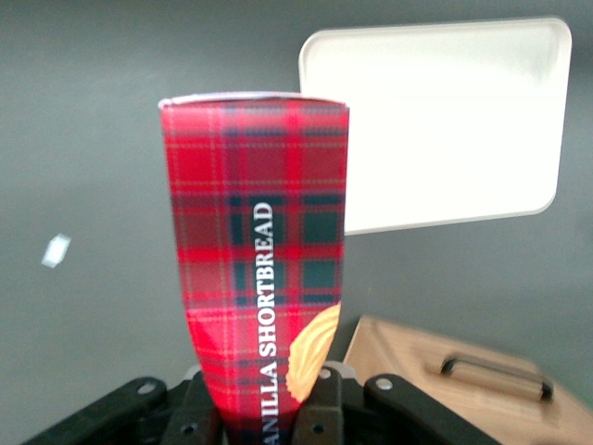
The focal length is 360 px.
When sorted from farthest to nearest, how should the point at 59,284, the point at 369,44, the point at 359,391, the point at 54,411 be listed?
the point at 54,411, the point at 59,284, the point at 369,44, the point at 359,391

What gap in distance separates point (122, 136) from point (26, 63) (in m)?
0.130

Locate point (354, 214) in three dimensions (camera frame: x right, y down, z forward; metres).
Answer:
(0.080, -0.019, 0.523)

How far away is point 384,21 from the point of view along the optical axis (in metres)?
0.463

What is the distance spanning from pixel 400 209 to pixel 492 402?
0.271 meters

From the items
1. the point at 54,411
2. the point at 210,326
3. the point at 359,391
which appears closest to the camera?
the point at 210,326

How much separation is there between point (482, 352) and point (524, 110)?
1.276 feet

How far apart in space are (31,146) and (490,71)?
614mm

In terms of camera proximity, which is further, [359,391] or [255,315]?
[359,391]

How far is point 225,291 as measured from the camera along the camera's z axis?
90 millimetres

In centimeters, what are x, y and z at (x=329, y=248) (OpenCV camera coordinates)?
(0.7, 0.5, 8.9)

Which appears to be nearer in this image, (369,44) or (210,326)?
(210,326)

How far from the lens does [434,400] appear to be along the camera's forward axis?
0.332 feet

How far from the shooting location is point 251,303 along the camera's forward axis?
0.300 feet

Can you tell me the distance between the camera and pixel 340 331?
1.876ft

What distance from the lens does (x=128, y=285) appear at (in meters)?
0.510

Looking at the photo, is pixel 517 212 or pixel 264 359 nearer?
pixel 264 359

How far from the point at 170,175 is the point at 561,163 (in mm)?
635

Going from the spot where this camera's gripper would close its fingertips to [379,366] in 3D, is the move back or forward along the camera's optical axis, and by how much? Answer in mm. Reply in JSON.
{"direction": "forward", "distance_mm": 303}

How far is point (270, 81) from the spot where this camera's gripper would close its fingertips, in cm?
38.8

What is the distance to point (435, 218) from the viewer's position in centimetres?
54.0

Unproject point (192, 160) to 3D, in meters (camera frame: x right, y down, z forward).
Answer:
(-0.024, -0.015, 0.079)

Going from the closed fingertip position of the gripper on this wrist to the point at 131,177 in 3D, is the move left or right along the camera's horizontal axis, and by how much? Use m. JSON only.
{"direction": "left", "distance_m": 0.211}

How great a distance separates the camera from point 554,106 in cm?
51.7

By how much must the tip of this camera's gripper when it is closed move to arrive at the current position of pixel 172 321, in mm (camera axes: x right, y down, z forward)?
(-176, 87, 369)

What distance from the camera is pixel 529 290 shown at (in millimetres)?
594

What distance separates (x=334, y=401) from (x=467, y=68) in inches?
20.56
